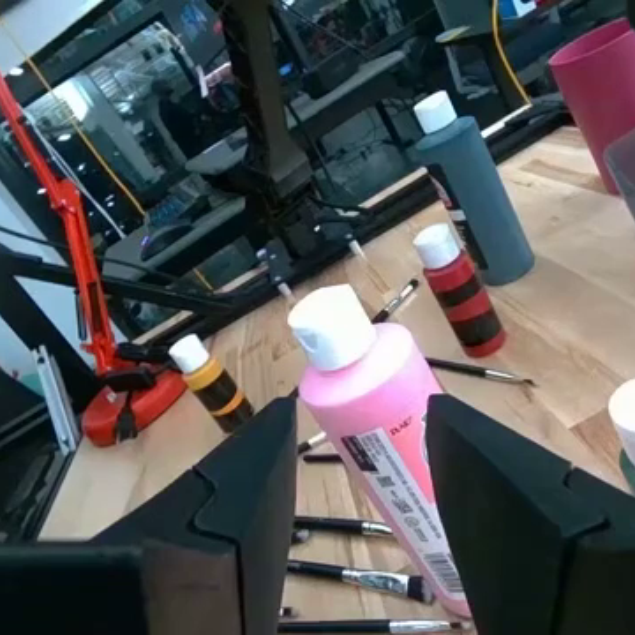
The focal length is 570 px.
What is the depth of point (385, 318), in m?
0.555
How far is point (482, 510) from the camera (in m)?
0.079
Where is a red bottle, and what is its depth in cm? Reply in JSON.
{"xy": [452, 274], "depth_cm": 39.6}
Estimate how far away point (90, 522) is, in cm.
52.3
